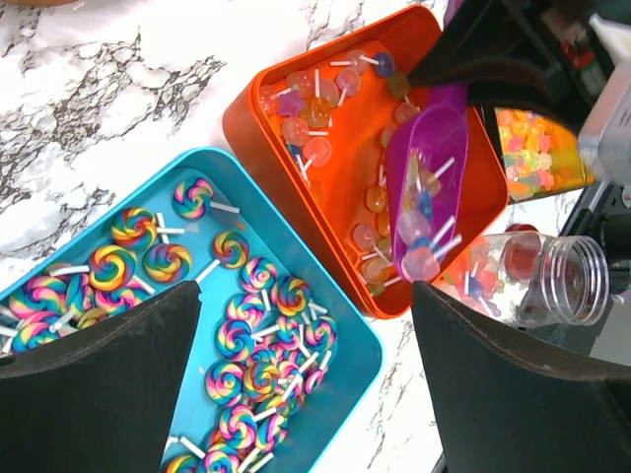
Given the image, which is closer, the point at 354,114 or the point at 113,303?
the point at 113,303

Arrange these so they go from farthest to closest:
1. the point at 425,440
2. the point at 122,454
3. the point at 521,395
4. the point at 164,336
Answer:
the point at 425,440
the point at 164,336
the point at 122,454
the point at 521,395

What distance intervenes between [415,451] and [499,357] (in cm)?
31.6

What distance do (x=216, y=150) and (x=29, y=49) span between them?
124 millimetres

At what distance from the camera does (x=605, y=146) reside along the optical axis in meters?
0.16

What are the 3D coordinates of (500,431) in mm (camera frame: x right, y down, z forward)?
(36, 38, 76)

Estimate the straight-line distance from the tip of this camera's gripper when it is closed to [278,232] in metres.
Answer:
0.10

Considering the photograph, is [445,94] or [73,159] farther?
[445,94]

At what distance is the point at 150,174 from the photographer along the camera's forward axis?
24.4cm

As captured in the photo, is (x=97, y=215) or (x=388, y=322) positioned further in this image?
(x=388, y=322)

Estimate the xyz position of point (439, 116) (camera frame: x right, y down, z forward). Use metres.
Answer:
(0.084, -0.086, 0.267)

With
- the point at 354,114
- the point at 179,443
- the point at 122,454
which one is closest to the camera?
the point at 122,454

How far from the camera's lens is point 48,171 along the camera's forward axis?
21.6 cm

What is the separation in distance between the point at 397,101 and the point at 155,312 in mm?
306

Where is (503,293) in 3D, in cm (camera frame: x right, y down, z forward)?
(13.6, 3.8, 28.3)

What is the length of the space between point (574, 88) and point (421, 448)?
30.8 centimetres

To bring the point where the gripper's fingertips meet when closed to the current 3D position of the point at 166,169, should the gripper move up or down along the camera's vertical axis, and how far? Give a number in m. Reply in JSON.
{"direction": "up", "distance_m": 0.054}

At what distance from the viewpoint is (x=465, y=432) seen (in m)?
0.10

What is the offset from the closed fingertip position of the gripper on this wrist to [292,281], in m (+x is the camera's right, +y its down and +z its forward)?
(-0.012, 0.009, 0.124)

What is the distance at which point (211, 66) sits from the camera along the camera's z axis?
0.27 metres

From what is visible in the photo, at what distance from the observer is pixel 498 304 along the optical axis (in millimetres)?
290

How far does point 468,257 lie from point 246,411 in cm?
20.5

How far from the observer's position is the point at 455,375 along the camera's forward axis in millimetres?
102

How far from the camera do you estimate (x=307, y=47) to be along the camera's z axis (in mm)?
309

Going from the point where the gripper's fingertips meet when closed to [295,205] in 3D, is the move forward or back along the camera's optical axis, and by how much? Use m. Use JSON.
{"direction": "forward", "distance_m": 0.102}

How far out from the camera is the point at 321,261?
27.1 cm

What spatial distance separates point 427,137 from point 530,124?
0.813 feet
